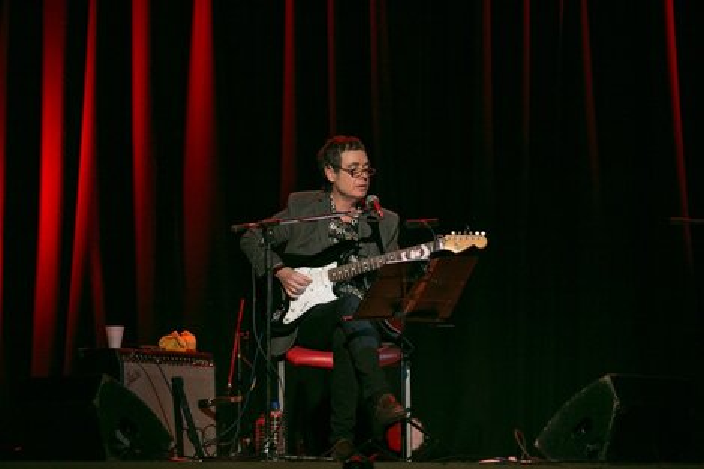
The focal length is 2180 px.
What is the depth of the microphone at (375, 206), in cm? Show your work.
Edge pixels: (368, 194), (378, 219)
Real span across the line of sight ≈ 10.4 cm
Apparent span = √((378 − 368)² + (219 − 194)²) = 27 px
Distance = focal length × real span / apparent span = 2180 × 10.4 / 27 = 839.7 cm
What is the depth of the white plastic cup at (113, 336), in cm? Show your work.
Edge pixels: (115, 325), (115, 348)
Real span across the line of sight ≈ 10.2 cm
Apparent span = 348 − 325 = 23 px
Distance = focal length × real span / apparent span = 2180 × 10.2 / 23 = 966.8 cm
